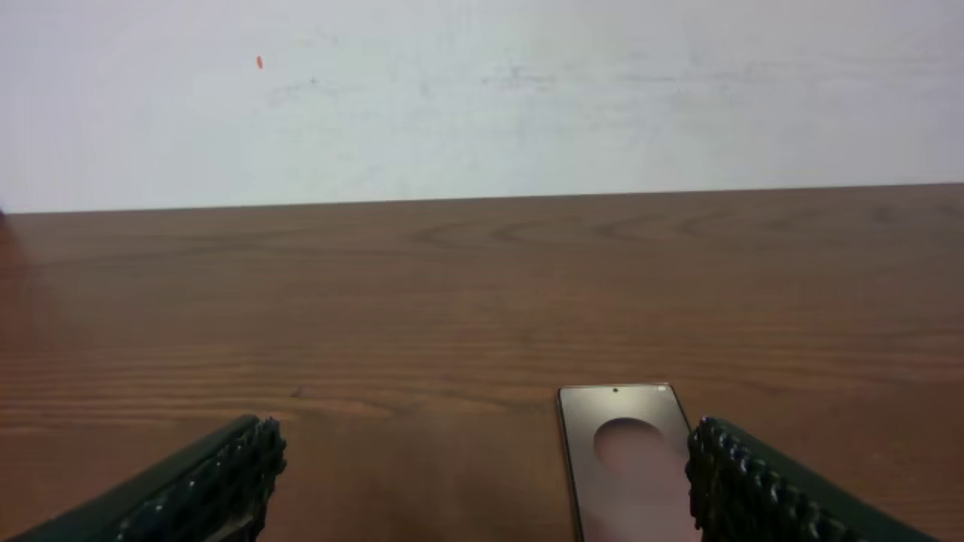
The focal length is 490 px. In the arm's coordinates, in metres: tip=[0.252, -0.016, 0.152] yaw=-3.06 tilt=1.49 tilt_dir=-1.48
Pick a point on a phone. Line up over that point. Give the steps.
Phone: pixel (624, 420)
Where the gripper would land: below the picture
Gap right in the picture ≈ 0.084 m
Gap up in the picture ≈ 0.149 m
Picture right, in the arm's axes = (cos(yaw), sin(yaw)) = (cos(-3.06), sin(-3.06)) = (-0.997, -0.082)
Picture up, in the arm's axes = (-sin(yaw), cos(yaw)) = (0.082, -0.997)
Move = gap right × picture right + gap up × picture up = 0.084 × (-0.997, -0.082) + 0.149 × (0.082, -0.997) = (-0.072, -0.155) m
New position = tip + move = (0.252, -0.016) + (-0.072, -0.155) = (0.180, -0.171) m
Length of the move = √((-0.072)² + (-0.155)²) = 0.171 m
Lined up before moving (within 0.02 m)? 0.171 ≥ 0.02, so no
